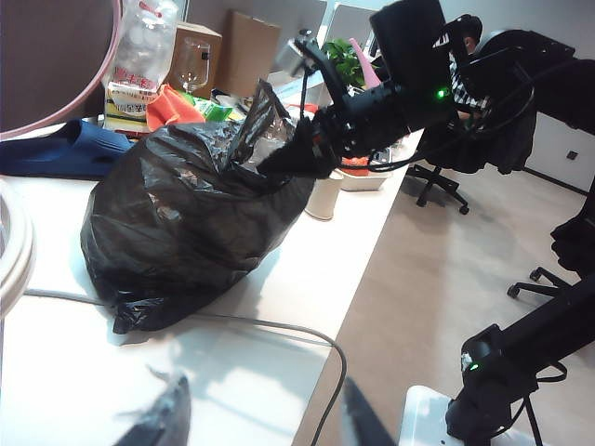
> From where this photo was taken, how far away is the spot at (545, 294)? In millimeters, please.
2433 millimeters.
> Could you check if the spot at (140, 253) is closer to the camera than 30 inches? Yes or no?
Yes.
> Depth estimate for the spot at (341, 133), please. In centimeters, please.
40.9 centimeters.
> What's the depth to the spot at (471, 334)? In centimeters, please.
199.0 centimeters.
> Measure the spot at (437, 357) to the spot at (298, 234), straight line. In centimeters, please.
123.0 centimeters.
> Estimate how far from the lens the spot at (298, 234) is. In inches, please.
33.3 inches.
